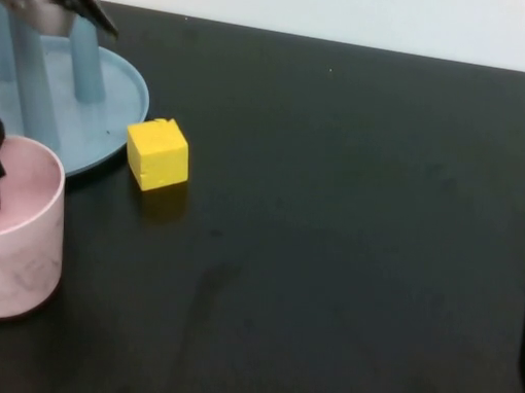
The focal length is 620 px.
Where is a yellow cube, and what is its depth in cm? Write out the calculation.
Position in the image: (156, 146)
Edge pixels: (151, 121), (164, 185)
Apparent span = √((164 - 151)² + (185 - 121)²) = 65 px
Real span ≈ 3.6 cm
Depth = focal length × real span / apparent span = 620 × 3.6 / 65 = 34.3 cm
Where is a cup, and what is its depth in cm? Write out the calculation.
Position in the image: (31, 186)
Edge pixels: (27, 311), (31, 140)
Apparent span = √((31 - 27)² + (311 - 140)²) = 171 px
Real span ≈ 7.5 cm
Depth = focal length × real span / apparent span = 620 × 7.5 / 171 = 27.2 cm
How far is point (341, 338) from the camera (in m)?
0.286
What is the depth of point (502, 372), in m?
0.286
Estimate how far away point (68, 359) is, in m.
0.258
